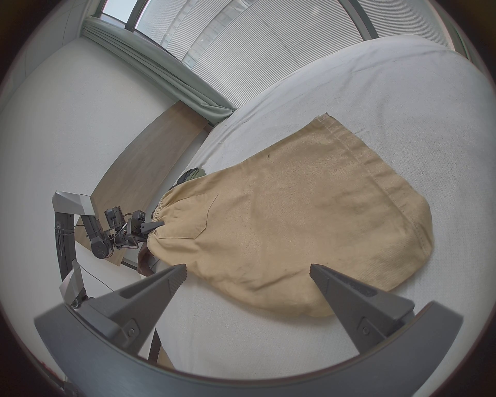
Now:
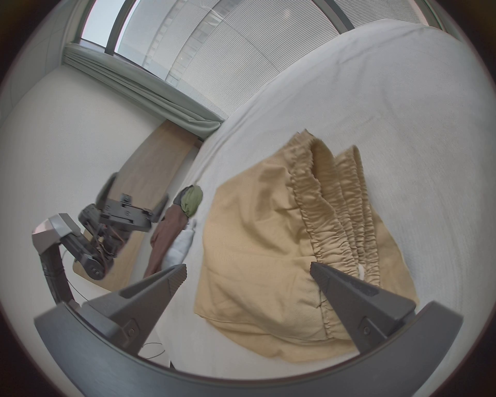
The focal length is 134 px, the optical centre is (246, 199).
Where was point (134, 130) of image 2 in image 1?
[146, 108]
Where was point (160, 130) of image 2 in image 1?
[172, 110]
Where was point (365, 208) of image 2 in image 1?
moved
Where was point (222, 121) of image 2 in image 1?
[235, 109]
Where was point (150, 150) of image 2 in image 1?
[160, 129]
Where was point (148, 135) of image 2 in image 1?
[160, 114]
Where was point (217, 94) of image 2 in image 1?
[233, 82]
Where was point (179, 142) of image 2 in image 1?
[189, 124]
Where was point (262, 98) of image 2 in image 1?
[274, 93]
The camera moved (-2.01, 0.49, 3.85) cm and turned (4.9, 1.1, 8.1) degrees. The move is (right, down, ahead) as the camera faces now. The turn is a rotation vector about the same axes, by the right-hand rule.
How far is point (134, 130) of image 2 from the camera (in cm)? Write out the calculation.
Match in image 1: (146, 108)
Lens distortion: too large to triangulate
Estimated depth ≈ 89.1 cm
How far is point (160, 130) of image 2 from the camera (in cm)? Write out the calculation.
Match in image 1: (172, 110)
Lens distortion: too large to triangulate
Estimated depth ≈ 104.0 cm
